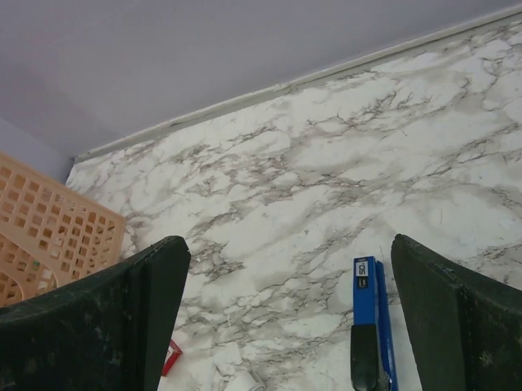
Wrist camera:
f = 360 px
(1) Which direction and how far sideways to align the fingertips with the blue stapler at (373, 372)? Round it. Tell me briefly.
Solution: Best guess: 7 cm right.
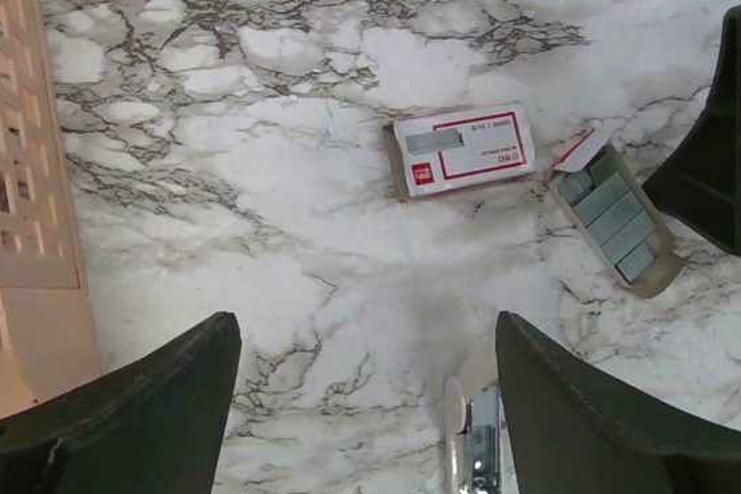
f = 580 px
(2) Which direction and how far sideways to align the fingertips with the box at (465, 148)? Round it. Tell me briefly.
Solution: Best guess: 4 cm right.
